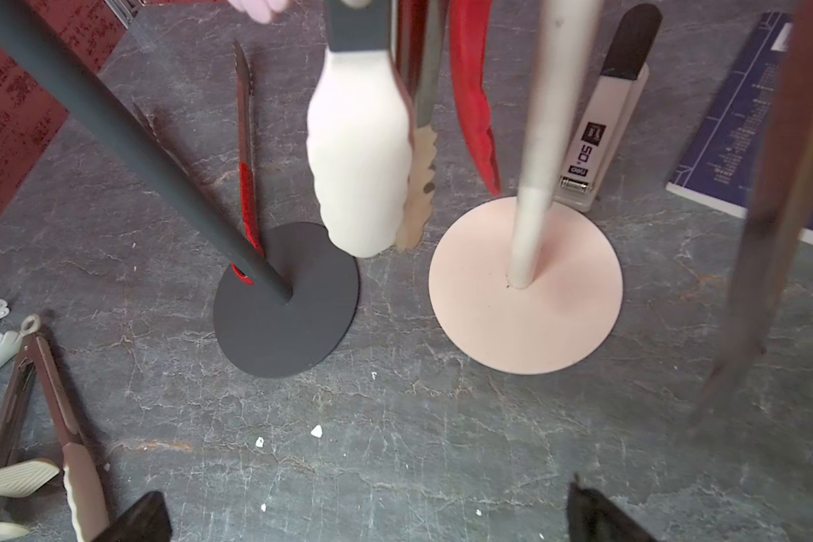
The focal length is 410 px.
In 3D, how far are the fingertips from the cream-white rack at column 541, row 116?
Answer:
About 15 centimetres straight-line.
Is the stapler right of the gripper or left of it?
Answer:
Right, as far as I can tell.
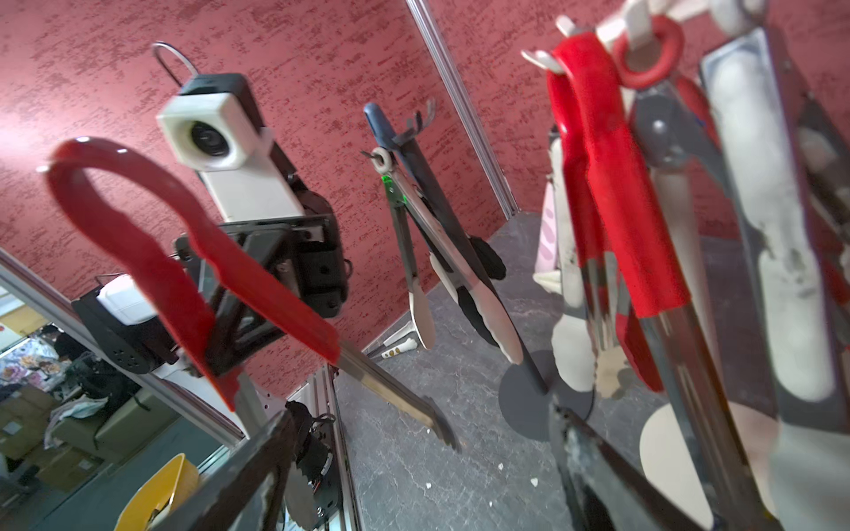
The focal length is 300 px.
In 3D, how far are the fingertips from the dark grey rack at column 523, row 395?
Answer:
About 44 centimetres straight-line.
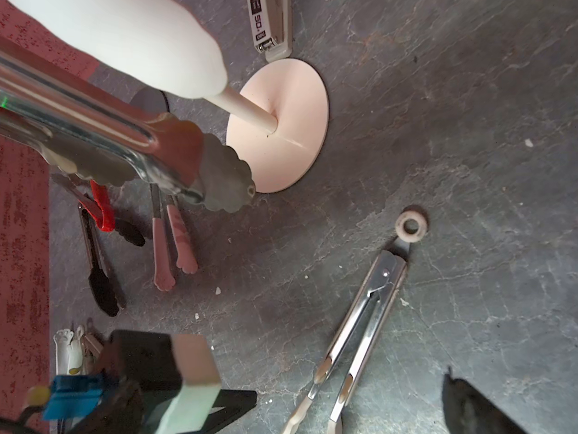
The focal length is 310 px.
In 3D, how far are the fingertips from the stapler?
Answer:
About 35 centimetres straight-line.
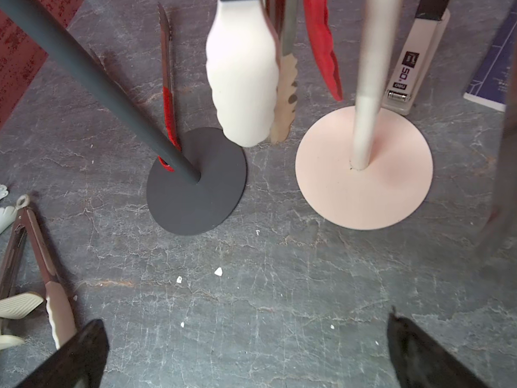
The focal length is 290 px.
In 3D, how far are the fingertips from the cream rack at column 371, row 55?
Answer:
About 16 centimetres straight-line.
